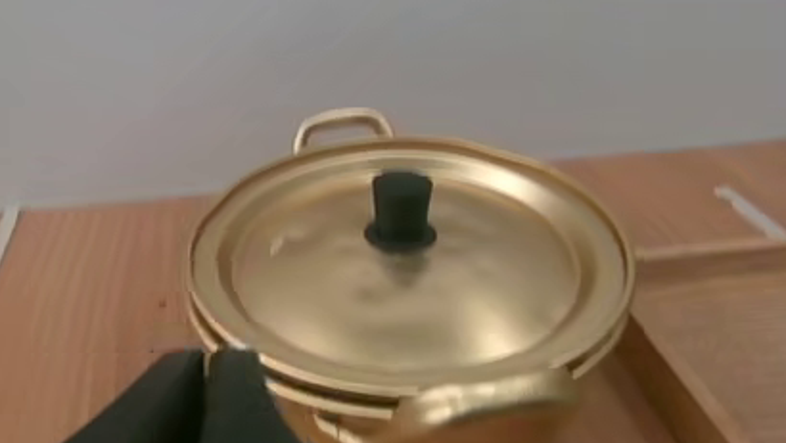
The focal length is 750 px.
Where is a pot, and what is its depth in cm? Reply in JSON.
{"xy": [428, 403], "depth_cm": 19.9}
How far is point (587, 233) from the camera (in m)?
0.29
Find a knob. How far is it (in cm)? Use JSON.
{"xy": [401, 211], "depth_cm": 27.3}
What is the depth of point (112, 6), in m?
0.43
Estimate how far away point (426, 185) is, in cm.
27.5
